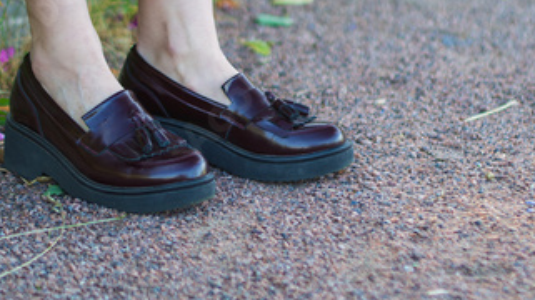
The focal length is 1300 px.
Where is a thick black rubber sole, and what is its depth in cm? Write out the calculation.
Pixel: (82, 187)
Edges: (5, 150), (207, 199)
Size in the image = √((207 − 5)² + (199 − 150)²) = 208 px
Real size ≈ 21.0 cm
Depth = focal length × real size ÷ size in the image = 1300 × 21.0 ÷ 208 = 131.2 cm
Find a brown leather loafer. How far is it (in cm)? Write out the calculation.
Pixel: (240, 127)
Edges: (119, 79), (347, 165)
Size in the image = √((347 − 119)² + (165 − 79)²) = 244 px
Real size ≈ 25.5 cm
Depth = focal length × real size ÷ size in the image = 1300 × 25.5 ÷ 244 = 135.9 cm
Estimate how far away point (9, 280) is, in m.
1.195
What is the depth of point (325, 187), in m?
1.355
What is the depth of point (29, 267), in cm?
121.4
